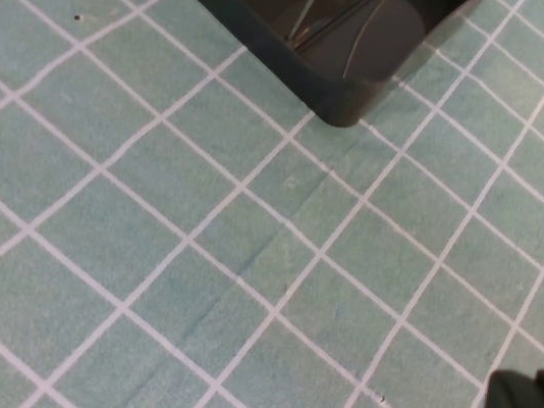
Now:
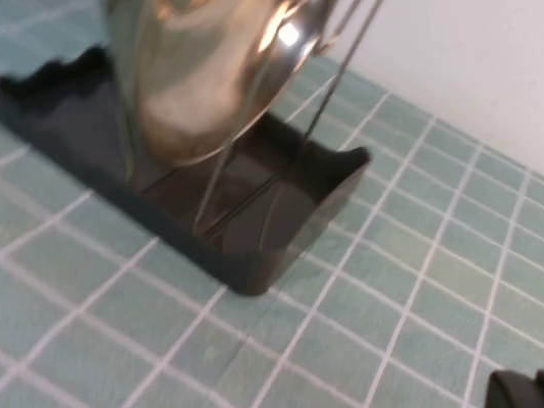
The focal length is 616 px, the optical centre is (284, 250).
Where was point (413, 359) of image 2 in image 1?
[499, 216]
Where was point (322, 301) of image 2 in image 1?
[414, 141]
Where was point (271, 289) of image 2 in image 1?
[361, 121]
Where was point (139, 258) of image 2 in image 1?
[224, 68]
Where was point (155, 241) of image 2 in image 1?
[242, 50]
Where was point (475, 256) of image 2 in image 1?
out of view
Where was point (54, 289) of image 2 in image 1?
[138, 89]
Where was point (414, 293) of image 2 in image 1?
[516, 144]
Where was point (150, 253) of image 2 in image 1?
[236, 64]
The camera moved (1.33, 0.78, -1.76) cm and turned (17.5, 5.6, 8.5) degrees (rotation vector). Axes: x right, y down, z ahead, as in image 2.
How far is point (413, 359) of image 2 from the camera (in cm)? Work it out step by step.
In image 1: (499, 216)
Lens distortion: small
Corrected for the turn = (499, 216) rotated by (-17.5, -5.6, -8.5) degrees = (444, 378)
Parallax in x = 444 - 413 = 31 px
Pixels from centre = 444 - 284 = 160 px
Depth = (focal length * move right - pixels from centre * move ahead) / parallax = (616 * 1.33 - 160 * (-1.76)) / 31 = (819.28 - (-281.6)) / 31 = 1100.88 / 31 = 35.5 cm
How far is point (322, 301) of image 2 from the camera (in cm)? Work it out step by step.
In image 1: (414, 141)
Lens distortion: small
Corrected for the turn = (414, 141) rotated by (-17.5, -5.6, -8.5) degrees = (348, 317)
Parallax in x = 348 - 322 = 26 px
Pixels from centre = 348 - 284 = 64 px
Depth = (focal length * move right - pixels from centre * move ahead) / parallax = (616 * 1.33 - 64 * (-1.76)) / 26 = (819.28 - (-112.64)) / 26 = 931.92 / 26 = 35.8 cm
